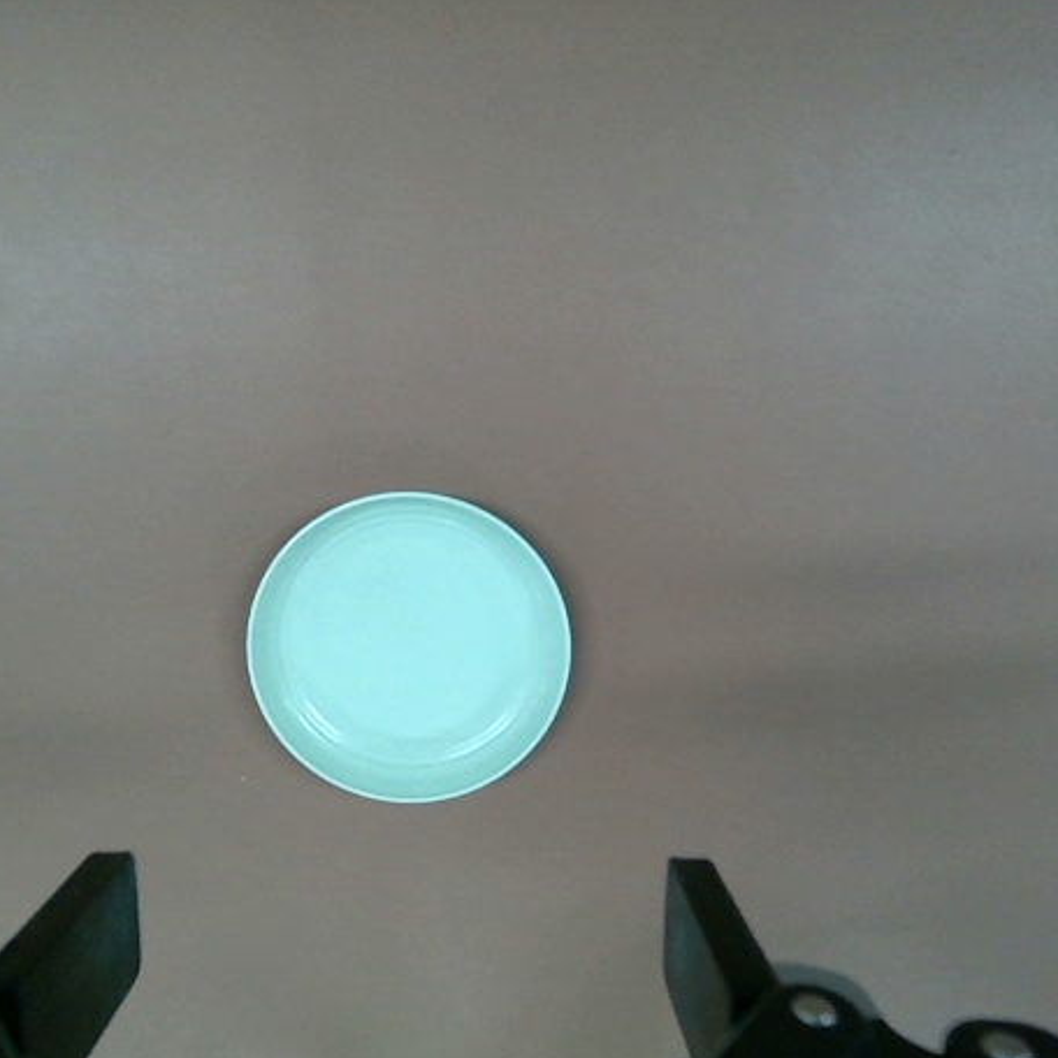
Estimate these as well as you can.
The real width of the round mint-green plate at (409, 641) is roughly 20 cm.
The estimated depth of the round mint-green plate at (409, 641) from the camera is 57 cm.
